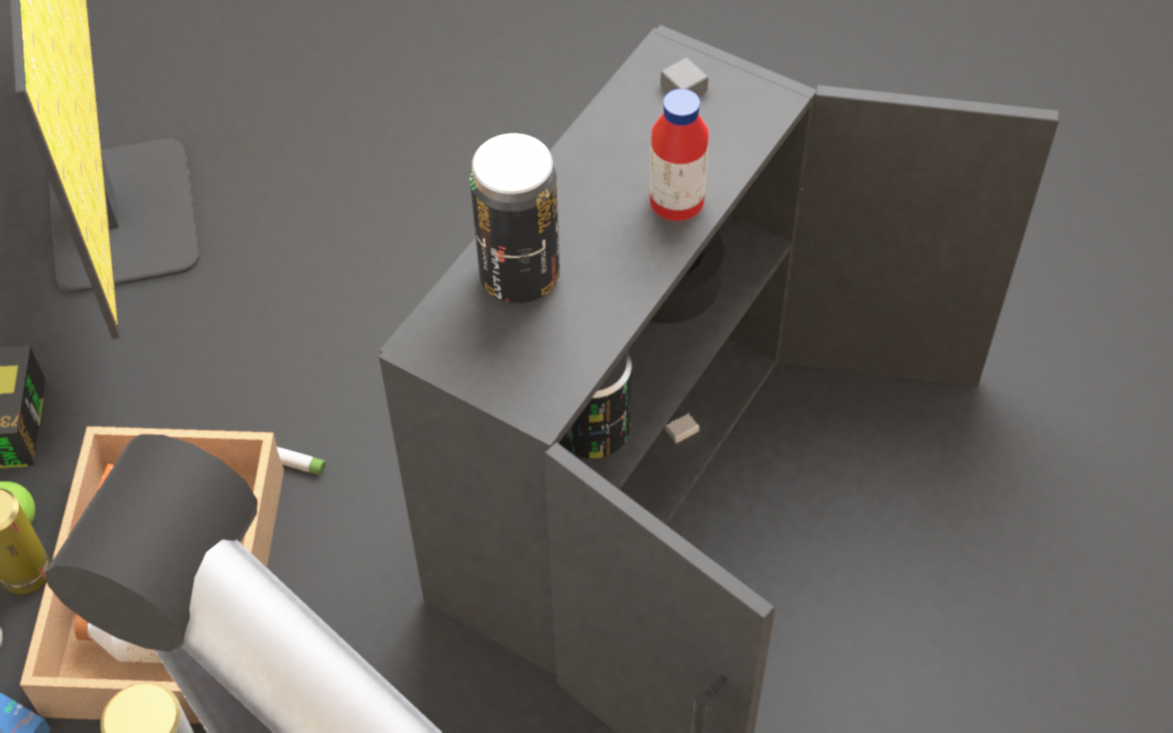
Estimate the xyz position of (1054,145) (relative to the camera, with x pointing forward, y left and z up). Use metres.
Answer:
(2.160, -0.588, 0.278)

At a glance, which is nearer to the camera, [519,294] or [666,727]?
[519,294]

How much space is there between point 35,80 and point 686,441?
772 mm

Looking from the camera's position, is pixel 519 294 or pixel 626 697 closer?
pixel 519 294

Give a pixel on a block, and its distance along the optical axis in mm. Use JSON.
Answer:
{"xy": [682, 428], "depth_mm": 1887}

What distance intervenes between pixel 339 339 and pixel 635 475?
392 mm

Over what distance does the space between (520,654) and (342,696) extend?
0.60 metres

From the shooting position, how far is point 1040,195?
6.928 feet

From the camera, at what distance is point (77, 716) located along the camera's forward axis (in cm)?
171.7

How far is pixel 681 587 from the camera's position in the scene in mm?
1366

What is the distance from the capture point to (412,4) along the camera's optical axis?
2323 millimetres

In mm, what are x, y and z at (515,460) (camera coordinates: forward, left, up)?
(1442, 60, -79)

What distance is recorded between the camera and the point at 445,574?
1709mm

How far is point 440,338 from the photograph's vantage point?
145.3 centimetres

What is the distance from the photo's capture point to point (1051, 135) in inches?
63.34

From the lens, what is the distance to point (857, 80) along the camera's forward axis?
2.23m

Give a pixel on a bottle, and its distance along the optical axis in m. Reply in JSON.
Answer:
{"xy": [678, 158], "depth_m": 1.460}

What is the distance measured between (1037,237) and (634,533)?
36.15 inches

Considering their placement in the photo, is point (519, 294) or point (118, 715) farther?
point (118, 715)
